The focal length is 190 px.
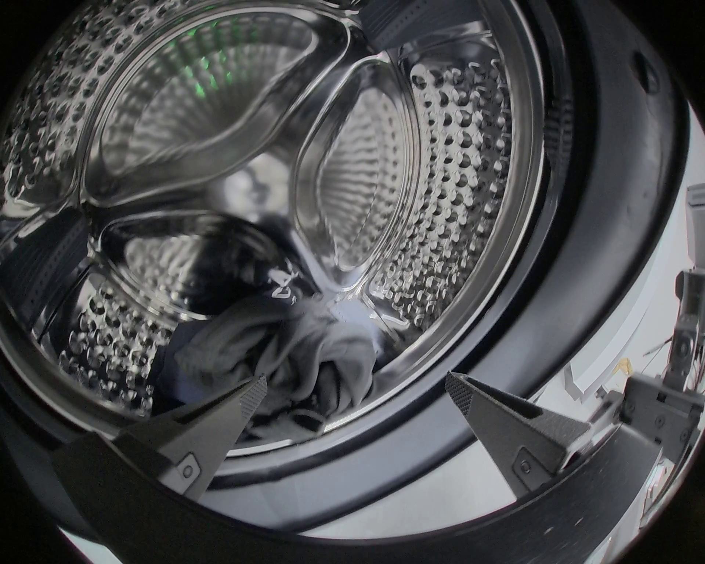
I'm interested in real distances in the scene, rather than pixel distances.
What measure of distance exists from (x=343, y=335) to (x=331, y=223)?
0.180 m

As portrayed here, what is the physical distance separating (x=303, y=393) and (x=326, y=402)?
0.082 feet

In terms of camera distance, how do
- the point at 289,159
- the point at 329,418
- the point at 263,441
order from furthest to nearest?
the point at 289,159
the point at 329,418
the point at 263,441

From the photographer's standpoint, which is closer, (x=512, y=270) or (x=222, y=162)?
(x=512, y=270)

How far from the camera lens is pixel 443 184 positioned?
0.814ft

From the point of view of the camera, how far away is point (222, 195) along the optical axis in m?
0.192

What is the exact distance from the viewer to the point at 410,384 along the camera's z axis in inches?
6.35

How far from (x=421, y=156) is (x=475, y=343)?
28.2 cm

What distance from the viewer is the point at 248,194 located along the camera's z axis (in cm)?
20.5

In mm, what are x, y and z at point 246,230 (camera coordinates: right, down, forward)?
(-146, -71, 240)

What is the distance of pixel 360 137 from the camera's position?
0.237 meters

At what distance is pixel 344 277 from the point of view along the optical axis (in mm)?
375

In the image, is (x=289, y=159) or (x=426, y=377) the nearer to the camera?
(x=426, y=377)

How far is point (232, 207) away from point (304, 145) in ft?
0.387

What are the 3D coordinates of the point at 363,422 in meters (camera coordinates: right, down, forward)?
(0.011, 0.130, 0.150)

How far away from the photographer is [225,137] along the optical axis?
15.2 cm

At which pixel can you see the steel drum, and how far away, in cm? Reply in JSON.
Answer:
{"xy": [441, 146], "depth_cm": 22.6}

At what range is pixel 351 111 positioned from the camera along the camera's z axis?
20.1cm
